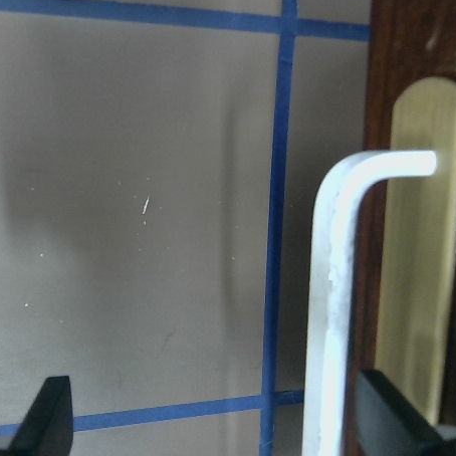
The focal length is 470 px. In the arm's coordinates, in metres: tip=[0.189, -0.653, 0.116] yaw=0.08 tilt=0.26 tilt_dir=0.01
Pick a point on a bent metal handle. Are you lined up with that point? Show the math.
Bent metal handle: pixel (329, 305)
Going straight down, the gripper lands at: (142, 286)
Gap right in the picture ≈ 0.040 m
Gap up in the picture ≈ 0.026 m, after correcting for the viewing angle (in raw pixels, the point is below the landing spot)
Picture right, in the arm's axes = (cos(yaw), sin(yaw)) = (cos(0.08), sin(0.08)) = (0.997, 0.080)
Picture up, in the arm's axes = (-sin(yaw), cos(yaw)) = (-0.080, 0.997)
Move = gap right × picture right + gap up × picture up = 0.040 × (0.997, 0.080) + 0.026 × (-0.080, 0.997) = (0.038, 0.029) m
New position = tip + move = (0.189, -0.653) + (0.038, 0.029) = (0.227, -0.624) m
Distance to move = √(0.038² + 0.029²) = 0.048 m
Lined up (within 0.02 m)? 0.048 ≥ 0.02, so no
